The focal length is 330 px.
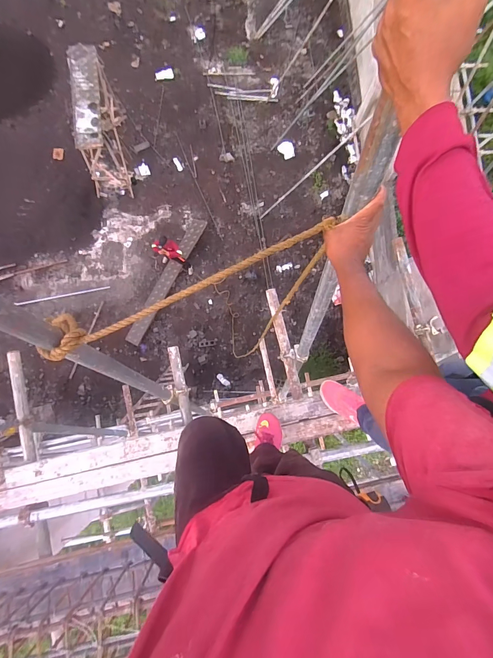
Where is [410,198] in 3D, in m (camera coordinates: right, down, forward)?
(0.181, -0.144, 0.360)

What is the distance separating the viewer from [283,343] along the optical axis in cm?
155.8

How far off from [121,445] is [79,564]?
508 millimetres

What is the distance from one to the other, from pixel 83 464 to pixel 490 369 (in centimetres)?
156.2

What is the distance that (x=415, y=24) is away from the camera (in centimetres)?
31.5

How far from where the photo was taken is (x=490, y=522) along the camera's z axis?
204mm

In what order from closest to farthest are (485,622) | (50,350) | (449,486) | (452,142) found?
(485,622)
(449,486)
(452,142)
(50,350)

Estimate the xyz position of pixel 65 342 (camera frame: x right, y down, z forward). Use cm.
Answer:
(-34.9, 2.6, 62.9)

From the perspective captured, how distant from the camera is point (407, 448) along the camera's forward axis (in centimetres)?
30.4

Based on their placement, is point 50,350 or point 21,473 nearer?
point 50,350

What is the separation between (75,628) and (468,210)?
4.909ft

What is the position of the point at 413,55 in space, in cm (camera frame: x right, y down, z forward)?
(16.8, -27.4, 32.8)

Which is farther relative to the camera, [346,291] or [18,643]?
[18,643]

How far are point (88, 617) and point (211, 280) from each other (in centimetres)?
120.1

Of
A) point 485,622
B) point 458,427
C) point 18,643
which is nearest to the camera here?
point 485,622

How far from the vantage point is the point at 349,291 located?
0.532 metres

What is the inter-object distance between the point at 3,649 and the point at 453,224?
5.413 feet

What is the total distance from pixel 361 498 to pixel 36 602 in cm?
141.4

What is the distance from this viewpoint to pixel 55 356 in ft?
2.079

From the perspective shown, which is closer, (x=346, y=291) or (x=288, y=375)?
(x=346, y=291)

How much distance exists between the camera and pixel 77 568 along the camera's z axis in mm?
1368

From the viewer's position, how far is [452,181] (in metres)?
0.325

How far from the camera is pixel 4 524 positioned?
139.5 centimetres
